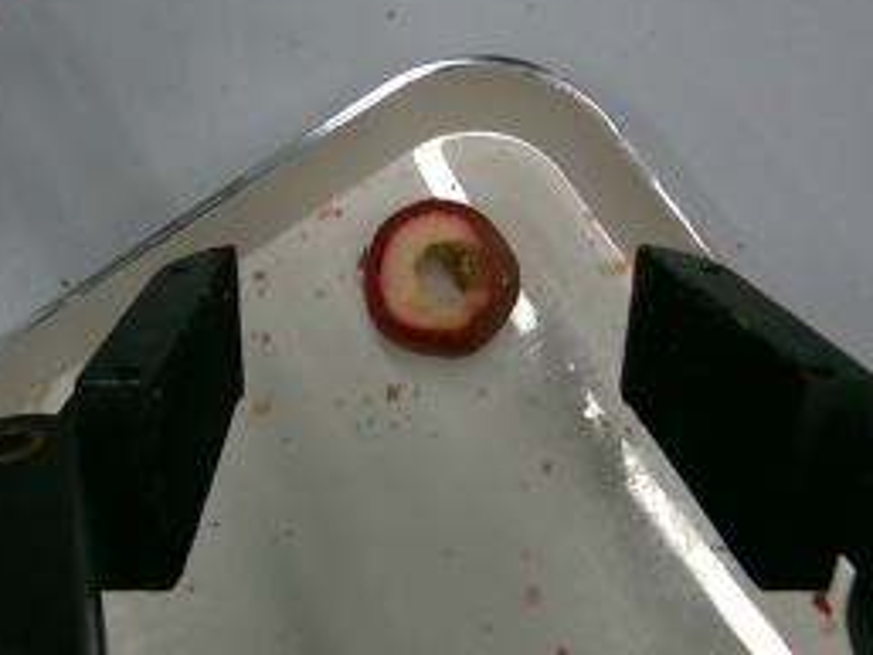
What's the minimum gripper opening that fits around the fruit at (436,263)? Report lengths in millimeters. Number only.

27

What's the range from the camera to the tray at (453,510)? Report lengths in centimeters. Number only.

14.0

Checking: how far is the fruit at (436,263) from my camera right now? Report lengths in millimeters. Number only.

134

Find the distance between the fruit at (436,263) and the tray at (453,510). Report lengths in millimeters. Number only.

48

